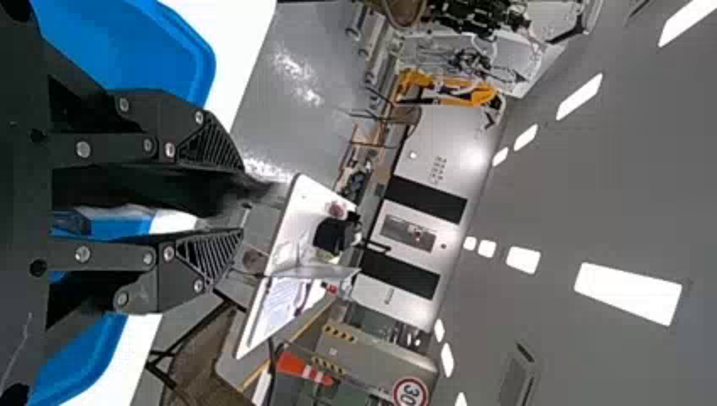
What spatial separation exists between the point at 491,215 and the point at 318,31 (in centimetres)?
580.9

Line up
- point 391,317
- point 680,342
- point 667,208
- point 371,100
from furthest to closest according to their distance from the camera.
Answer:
point 391,317
point 371,100
point 667,208
point 680,342

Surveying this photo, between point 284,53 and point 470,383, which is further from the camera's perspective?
point 470,383

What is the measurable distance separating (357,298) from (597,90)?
6.98 m

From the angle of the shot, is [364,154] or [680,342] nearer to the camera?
[680,342]

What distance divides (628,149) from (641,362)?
192.1cm

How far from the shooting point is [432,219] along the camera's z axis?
370.85 inches

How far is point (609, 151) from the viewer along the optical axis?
3.63m

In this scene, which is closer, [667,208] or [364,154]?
[667,208]

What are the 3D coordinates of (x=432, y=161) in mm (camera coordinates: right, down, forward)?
(1888, -1034, 9531)

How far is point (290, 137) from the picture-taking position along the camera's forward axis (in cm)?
292.4

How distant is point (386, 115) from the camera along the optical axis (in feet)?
17.43

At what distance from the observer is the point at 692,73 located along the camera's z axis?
2788 mm

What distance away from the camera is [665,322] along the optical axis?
2.22 meters

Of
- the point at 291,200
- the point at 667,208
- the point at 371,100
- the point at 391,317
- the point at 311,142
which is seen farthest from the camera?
the point at 391,317

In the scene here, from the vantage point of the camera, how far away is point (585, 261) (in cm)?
335.7

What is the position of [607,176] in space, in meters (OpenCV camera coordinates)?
(2.386, -0.236, 3.487)

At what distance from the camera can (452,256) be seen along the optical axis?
30.423ft

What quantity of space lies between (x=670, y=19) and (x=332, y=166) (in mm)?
3560

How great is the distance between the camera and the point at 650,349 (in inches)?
89.10

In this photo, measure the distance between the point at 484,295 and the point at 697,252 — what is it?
406.7 cm

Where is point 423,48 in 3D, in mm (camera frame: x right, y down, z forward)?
(756, -1807, 4302)

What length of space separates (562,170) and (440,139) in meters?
5.08
